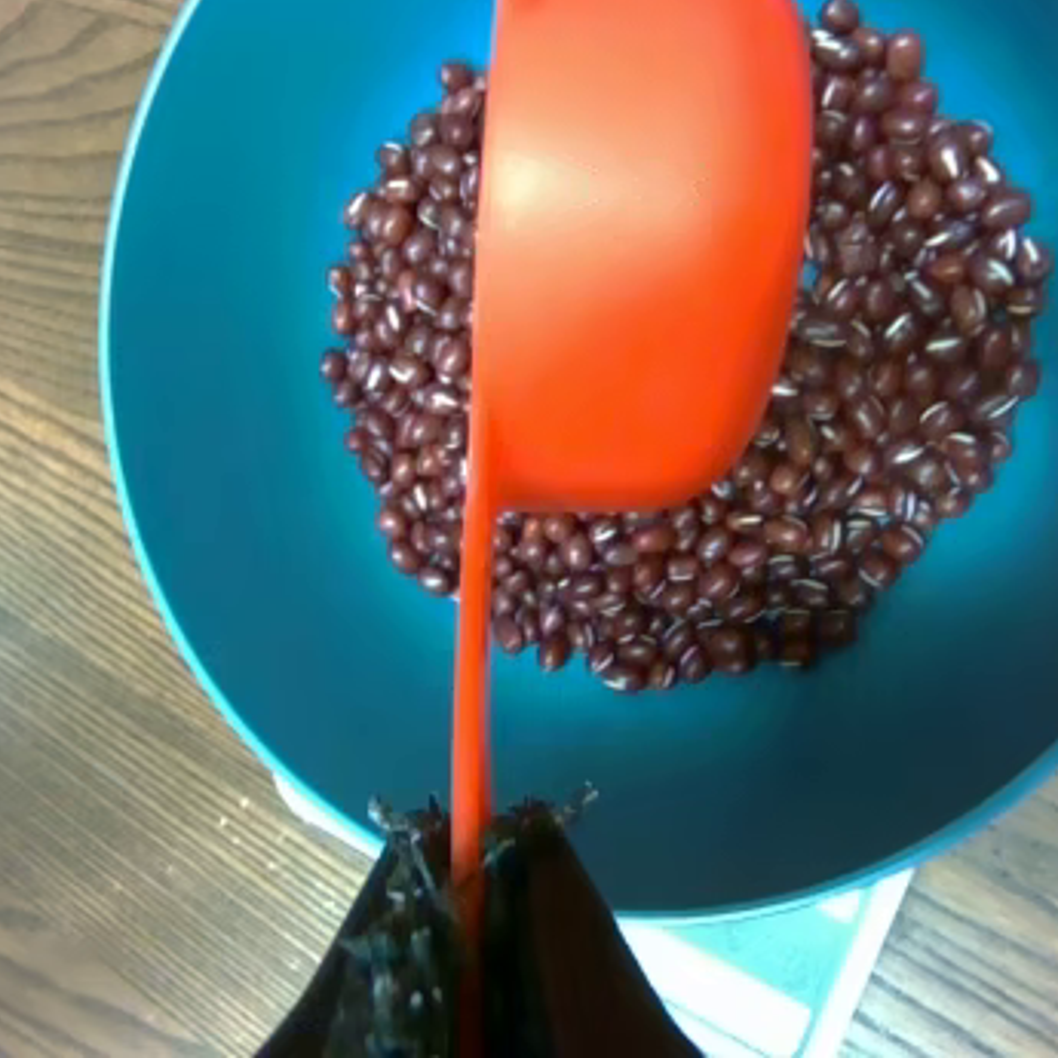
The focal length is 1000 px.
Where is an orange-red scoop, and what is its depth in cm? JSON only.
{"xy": [648, 139], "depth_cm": 9.6}
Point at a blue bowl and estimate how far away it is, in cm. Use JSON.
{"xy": [783, 780], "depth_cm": 15.2}
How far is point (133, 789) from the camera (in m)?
0.311
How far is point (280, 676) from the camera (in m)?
0.171
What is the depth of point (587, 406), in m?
0.103
